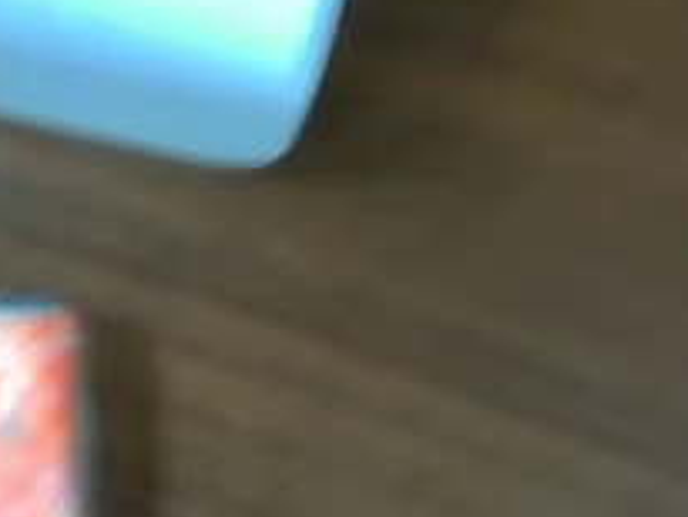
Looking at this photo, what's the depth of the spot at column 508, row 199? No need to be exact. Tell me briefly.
From the lens, the spot at column 508, row 199 is about 24 centimetres away.
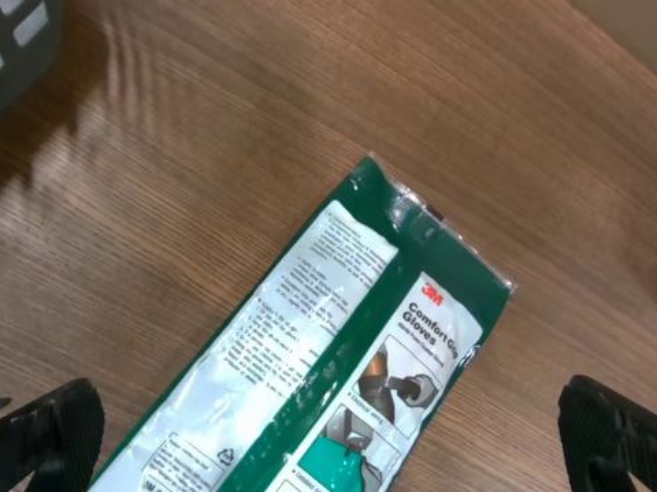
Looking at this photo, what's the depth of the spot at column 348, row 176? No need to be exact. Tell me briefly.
From the lens, the spot at column 348, row 176 is about 29 centimetres away.
